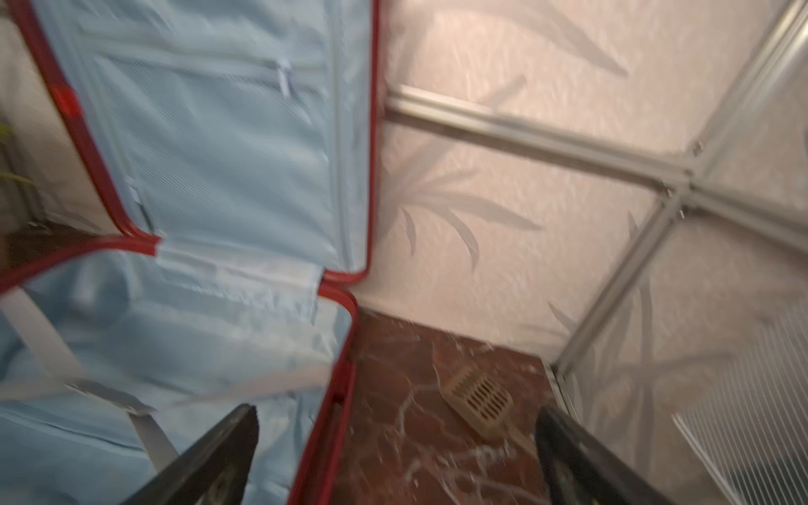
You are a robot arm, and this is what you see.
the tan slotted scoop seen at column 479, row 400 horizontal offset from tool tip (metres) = 0.131 to the right
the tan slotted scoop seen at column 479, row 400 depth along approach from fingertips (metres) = 0.244
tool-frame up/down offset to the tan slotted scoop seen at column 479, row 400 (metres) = 0.304 down
